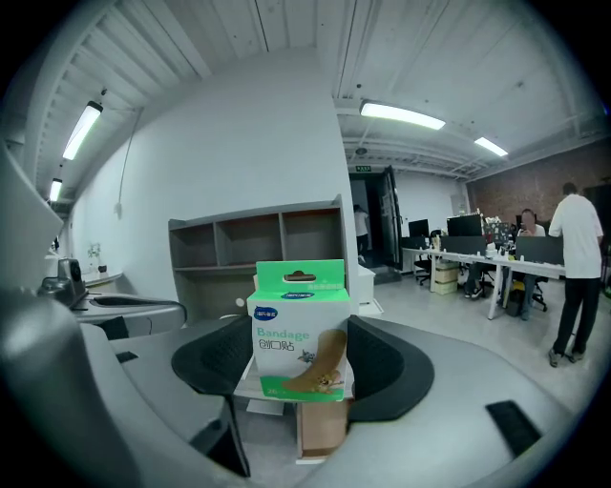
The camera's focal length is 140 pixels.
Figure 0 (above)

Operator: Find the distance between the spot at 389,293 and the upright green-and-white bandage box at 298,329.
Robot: 2886 millimetres
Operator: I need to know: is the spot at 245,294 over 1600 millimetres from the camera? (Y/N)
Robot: N
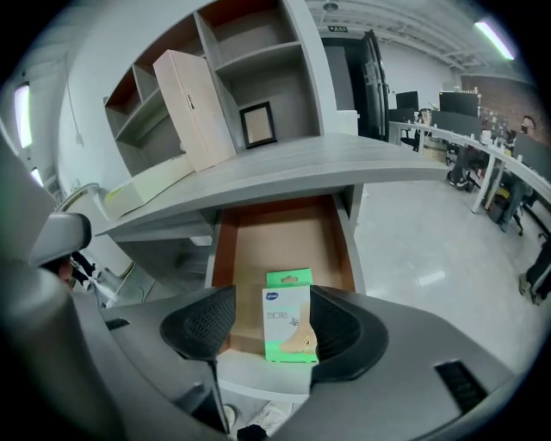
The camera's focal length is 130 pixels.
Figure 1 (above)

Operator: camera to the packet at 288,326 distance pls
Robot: 128 millimetres
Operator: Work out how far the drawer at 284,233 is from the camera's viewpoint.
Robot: 205 millimetres
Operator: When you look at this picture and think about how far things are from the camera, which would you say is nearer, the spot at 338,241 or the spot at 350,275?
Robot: the spot at 350,275
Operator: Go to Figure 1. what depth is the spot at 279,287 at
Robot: 165 millimetres
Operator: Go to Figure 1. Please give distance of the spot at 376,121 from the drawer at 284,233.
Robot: 3155 millimetres
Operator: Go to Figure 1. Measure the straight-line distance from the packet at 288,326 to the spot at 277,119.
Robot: 551 millimetres
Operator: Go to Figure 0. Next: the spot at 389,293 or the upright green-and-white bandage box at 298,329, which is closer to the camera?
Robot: the upright green-and-white bandage box at 298,329
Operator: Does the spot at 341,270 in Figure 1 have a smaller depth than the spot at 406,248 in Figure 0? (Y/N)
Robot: Y
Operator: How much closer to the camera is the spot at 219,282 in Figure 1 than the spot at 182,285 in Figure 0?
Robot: 484 millimetres
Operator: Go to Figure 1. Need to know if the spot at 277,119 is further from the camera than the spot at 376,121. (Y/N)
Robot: N
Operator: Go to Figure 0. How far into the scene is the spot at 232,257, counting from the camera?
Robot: 702 millimetres
